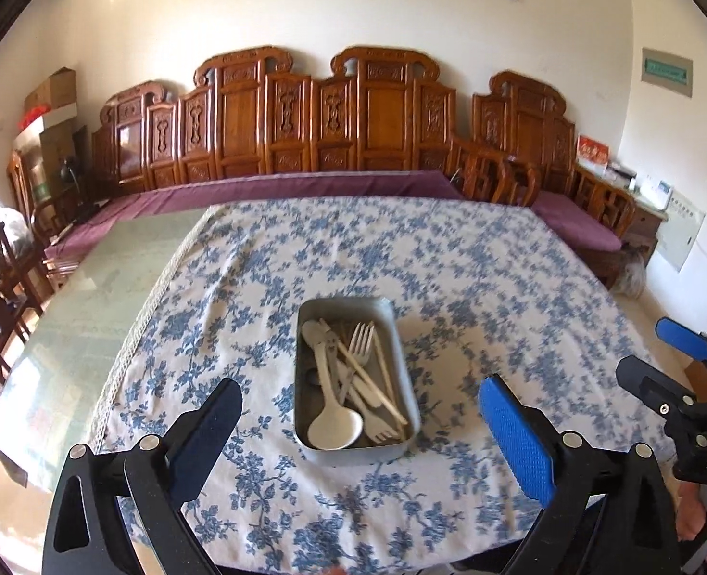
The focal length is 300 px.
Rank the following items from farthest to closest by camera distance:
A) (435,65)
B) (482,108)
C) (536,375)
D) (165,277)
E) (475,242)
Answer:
(482,108) > (435,65) > (475,242) > (165,277) > (536,375)

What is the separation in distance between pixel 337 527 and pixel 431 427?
156 millimetres

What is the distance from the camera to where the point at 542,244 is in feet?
2.149

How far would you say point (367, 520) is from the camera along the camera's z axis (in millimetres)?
225

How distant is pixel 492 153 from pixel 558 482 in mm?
1102

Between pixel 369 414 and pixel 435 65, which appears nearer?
pixel 369 414

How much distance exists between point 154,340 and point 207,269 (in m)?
0.191

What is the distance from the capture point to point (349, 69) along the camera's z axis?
44.93 inches

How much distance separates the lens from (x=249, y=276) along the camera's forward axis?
517 mm

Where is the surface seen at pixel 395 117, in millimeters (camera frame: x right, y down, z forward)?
(196, -816, 1245)

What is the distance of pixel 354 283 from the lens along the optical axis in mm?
508

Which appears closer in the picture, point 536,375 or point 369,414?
point 369,414

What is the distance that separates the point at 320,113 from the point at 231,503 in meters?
1.449

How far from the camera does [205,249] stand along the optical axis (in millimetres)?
594

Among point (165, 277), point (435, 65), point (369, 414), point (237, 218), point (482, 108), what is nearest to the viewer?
point (369, 414)

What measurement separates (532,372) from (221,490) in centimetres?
43.0

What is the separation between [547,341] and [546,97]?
5.153 ft

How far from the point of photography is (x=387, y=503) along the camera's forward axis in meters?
0.240

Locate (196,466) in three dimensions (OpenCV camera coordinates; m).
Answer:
(-0.050, 0.056, 0.072)

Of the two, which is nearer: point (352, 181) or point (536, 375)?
point (536, 375)

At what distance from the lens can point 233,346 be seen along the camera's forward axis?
394mm

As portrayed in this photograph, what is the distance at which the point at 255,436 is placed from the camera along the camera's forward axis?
0.961 ft

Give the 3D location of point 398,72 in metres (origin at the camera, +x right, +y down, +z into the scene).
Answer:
(0.207, -1.036, 1.139)
